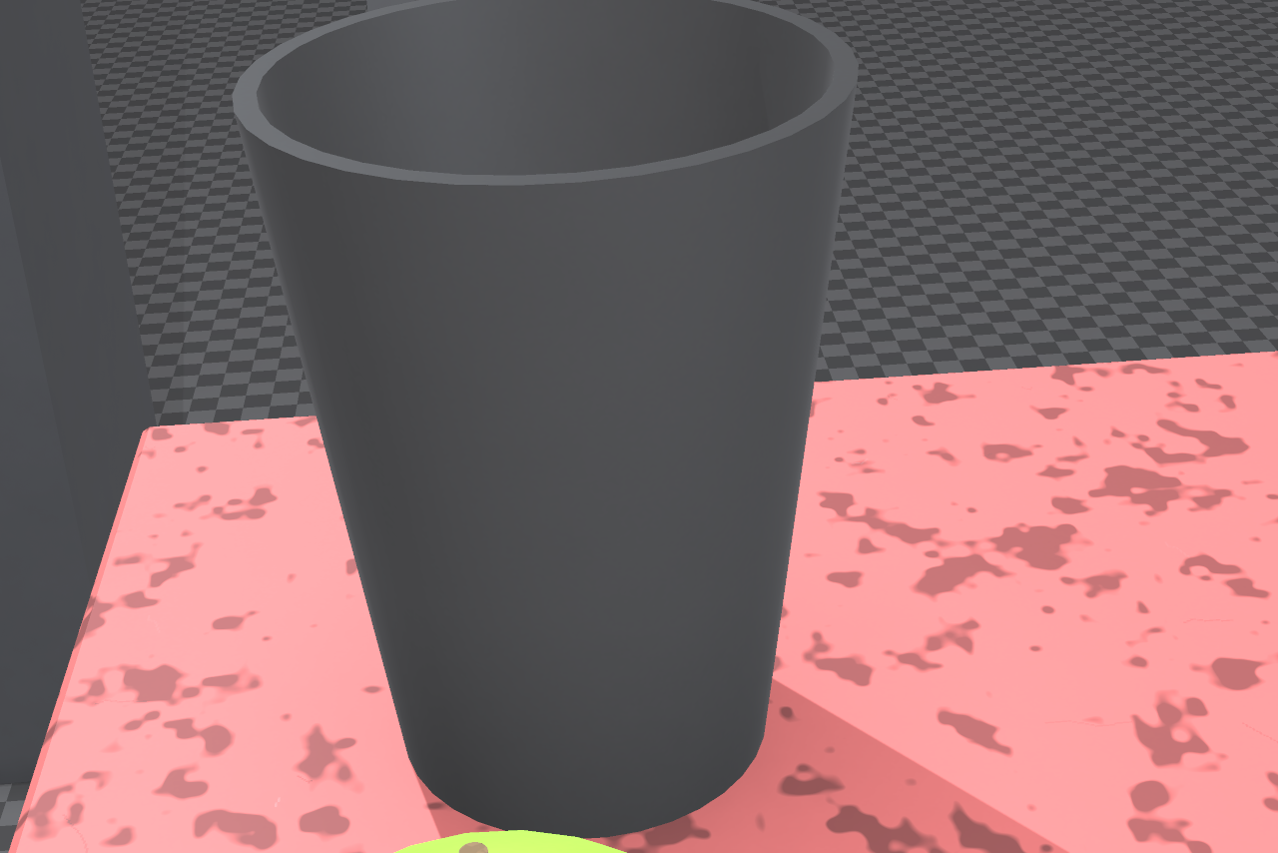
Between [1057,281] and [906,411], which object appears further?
[1057,281]

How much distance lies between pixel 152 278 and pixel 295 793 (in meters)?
2.523

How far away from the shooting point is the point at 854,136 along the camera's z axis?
311.0cm

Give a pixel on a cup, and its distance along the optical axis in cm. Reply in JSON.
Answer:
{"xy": [562, 371], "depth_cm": 21.9}

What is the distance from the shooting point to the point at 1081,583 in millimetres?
316

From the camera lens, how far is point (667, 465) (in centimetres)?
23.0

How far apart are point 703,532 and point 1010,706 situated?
0.244ft

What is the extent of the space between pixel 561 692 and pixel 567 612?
0.046 ft

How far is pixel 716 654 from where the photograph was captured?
0.832 feet

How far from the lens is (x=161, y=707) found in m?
0.294

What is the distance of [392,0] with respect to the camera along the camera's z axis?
1794 millimetres

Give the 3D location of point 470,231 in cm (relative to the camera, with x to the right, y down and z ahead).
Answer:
(-1.9, -2.2, 20.8)

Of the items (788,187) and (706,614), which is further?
(706,614)

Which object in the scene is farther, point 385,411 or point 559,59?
point 559,59

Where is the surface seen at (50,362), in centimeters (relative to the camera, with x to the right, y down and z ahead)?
(-48.0, -5.2, 153.0)

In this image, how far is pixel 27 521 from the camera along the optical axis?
1576 millimetres

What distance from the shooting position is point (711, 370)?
22.5cm

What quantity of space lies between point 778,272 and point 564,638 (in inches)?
2.19
